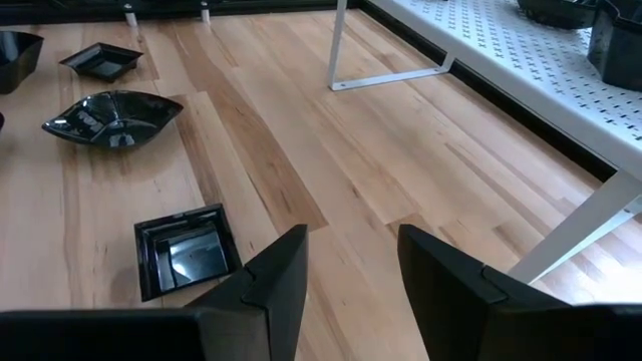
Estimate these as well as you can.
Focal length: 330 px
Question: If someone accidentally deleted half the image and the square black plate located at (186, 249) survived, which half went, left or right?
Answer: right

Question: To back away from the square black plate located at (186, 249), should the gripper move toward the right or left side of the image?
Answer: right

